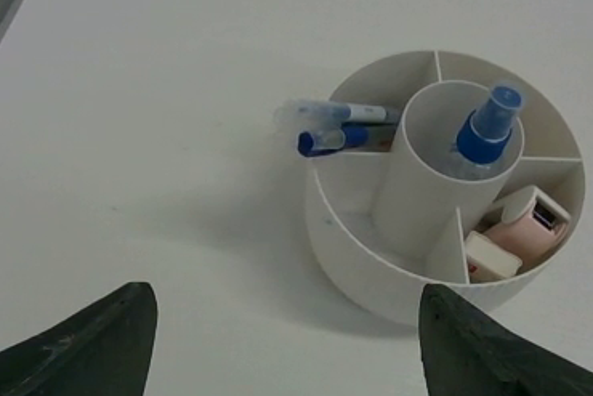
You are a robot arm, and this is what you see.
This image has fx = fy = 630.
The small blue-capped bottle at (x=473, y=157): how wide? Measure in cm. 2 cm
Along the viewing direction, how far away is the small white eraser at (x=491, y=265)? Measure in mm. 314 mm
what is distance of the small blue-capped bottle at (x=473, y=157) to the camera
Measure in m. 0.30 m
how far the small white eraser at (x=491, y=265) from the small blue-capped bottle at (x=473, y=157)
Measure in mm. 56 mm
